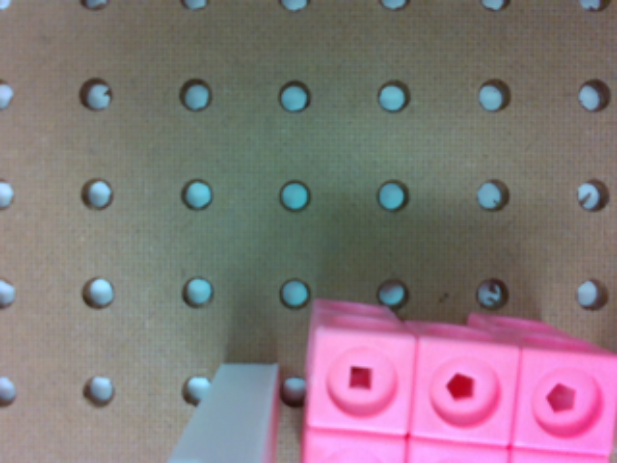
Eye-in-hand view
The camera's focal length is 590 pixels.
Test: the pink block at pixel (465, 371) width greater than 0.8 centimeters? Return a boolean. true
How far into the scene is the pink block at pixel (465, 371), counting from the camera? 11.4 centimeters.
